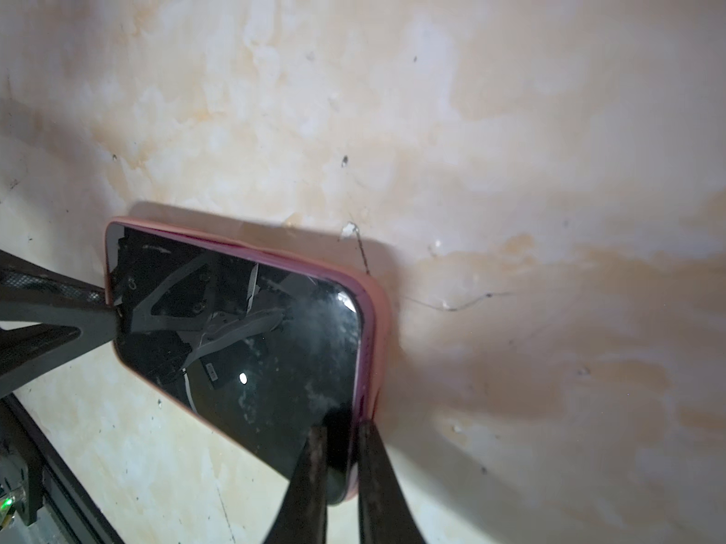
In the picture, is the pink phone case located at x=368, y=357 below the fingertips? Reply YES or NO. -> NO.
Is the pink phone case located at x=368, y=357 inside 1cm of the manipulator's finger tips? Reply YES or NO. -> NO.
